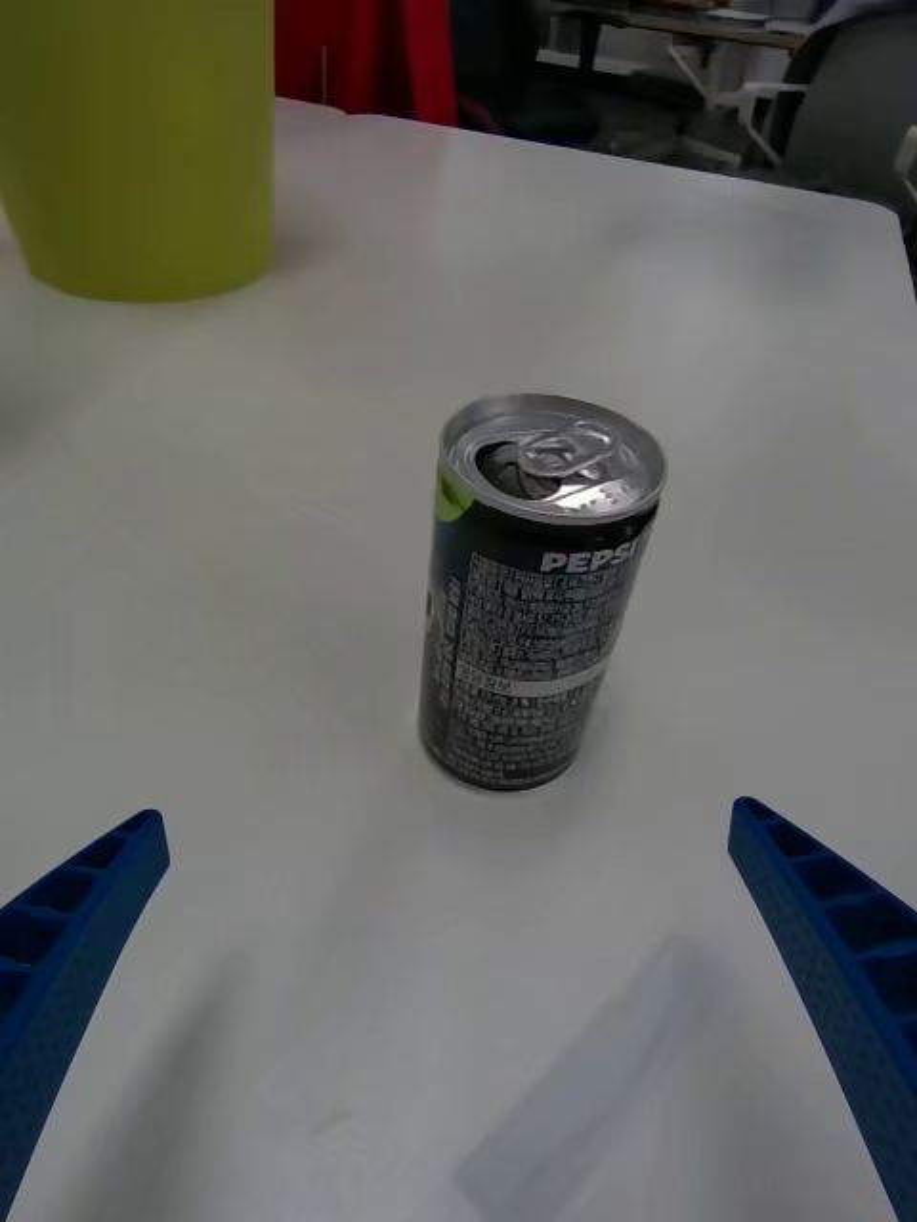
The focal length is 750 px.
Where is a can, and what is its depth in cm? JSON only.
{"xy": [541, 594], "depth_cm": 16.6}
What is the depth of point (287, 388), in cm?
39.1
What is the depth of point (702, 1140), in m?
0.16
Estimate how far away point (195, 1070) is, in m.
0.17
